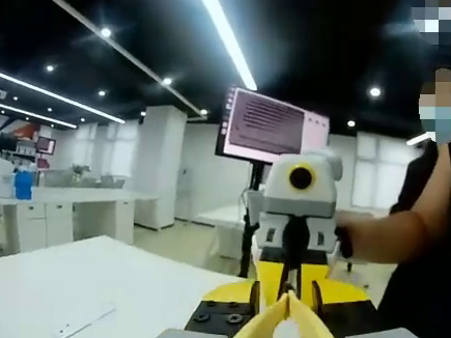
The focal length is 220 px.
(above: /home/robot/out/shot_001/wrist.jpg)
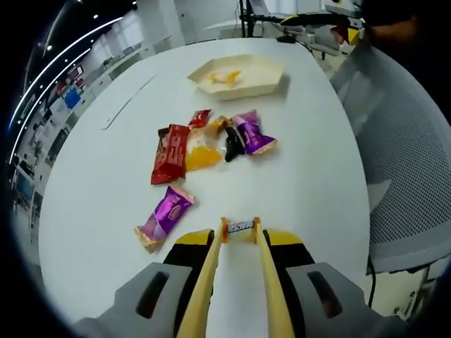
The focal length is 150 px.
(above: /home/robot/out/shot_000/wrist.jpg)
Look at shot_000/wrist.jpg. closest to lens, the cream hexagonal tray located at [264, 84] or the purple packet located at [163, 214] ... the purple packet
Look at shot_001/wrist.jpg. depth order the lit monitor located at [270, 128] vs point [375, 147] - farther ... point [375, 147]
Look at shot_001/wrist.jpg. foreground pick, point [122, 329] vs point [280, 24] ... point [122, 329]
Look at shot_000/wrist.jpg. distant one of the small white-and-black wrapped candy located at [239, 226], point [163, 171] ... point [163, 171]
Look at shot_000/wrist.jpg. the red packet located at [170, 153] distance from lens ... 0.2 m
